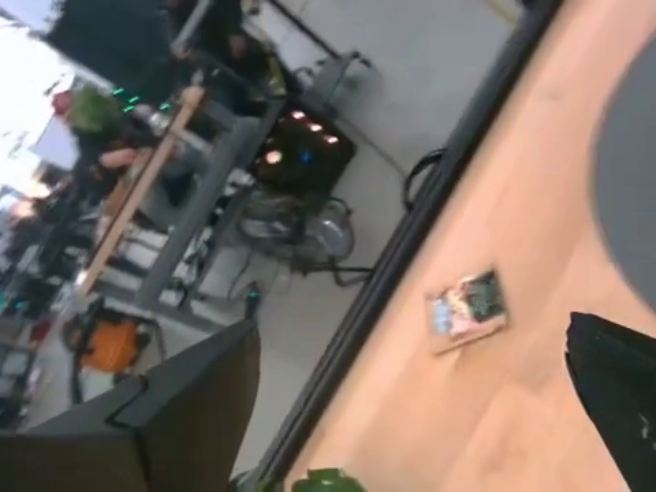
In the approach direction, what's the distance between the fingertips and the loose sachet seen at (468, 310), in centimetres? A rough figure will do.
25 centimetres
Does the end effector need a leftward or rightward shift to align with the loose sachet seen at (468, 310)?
Right
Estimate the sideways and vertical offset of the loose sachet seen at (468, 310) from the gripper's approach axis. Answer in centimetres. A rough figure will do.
Right 8 centimetres and down 13 centimetres
